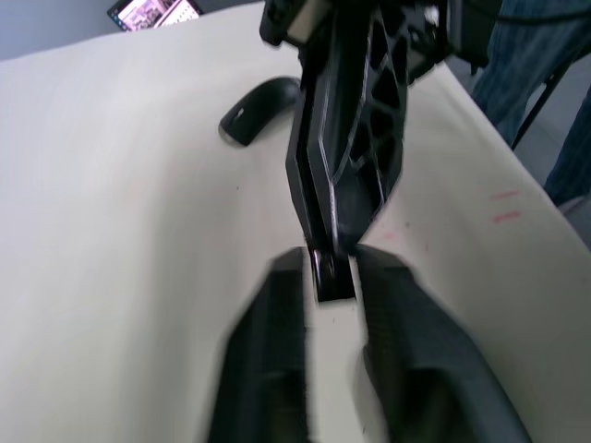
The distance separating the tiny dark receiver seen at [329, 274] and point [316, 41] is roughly 7.8 cm.
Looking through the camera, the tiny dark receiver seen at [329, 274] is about 9.5 cm away.
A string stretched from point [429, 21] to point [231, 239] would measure 22.5 cm.
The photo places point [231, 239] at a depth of 31.0 cm.
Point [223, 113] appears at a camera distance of 42.5 cm.
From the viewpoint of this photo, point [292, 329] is 6.8 cm away.
